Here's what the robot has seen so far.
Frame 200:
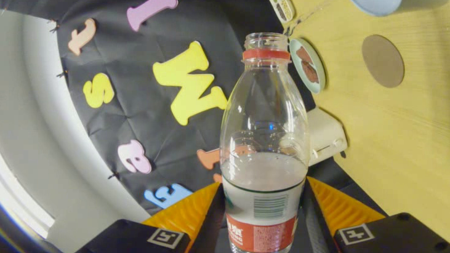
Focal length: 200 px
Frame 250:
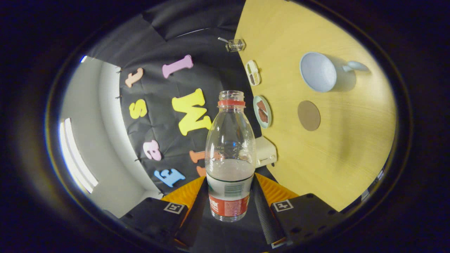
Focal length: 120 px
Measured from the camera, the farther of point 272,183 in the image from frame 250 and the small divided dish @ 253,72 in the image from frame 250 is the small divided dish @ 253,72 in the image from frame 250.
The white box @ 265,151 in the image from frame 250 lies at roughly 58.2 cm from the camera.
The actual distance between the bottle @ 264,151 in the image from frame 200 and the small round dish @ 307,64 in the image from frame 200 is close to 57.0 cm.
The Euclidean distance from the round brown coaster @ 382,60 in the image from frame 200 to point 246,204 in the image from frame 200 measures 32.9 cm.
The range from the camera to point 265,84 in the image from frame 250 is 50.8 cm.
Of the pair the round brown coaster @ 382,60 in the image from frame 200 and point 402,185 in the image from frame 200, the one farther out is point 402,185 in the image from frame 200.
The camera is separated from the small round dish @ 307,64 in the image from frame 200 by 56.9 cm.
